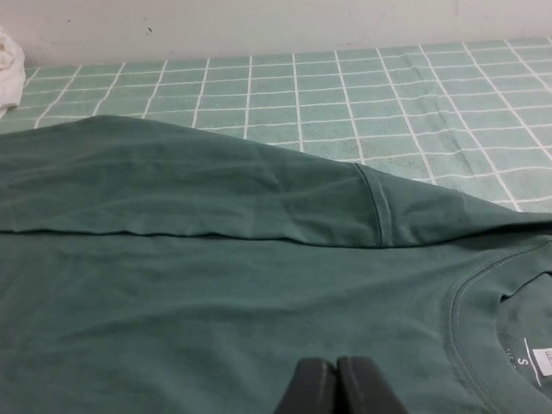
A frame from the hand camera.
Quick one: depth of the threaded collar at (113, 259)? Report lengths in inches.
I'd need a view that shows the threaded collar, and this one doesn't.
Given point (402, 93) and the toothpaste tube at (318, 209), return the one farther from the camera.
I can't answer that: there isn't a toothpaste tube in the photo.
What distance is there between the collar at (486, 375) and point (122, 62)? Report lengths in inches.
23.4 inches
